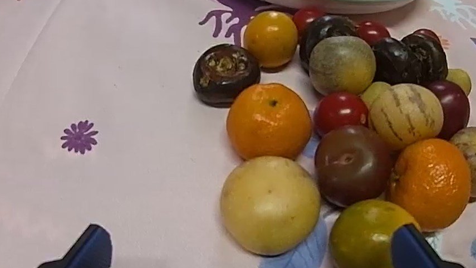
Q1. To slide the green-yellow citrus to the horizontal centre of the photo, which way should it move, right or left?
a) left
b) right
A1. a

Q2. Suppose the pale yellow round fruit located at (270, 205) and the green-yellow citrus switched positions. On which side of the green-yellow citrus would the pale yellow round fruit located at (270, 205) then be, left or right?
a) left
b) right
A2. b

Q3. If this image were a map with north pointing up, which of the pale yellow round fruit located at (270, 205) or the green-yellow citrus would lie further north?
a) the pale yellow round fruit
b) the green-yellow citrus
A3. a

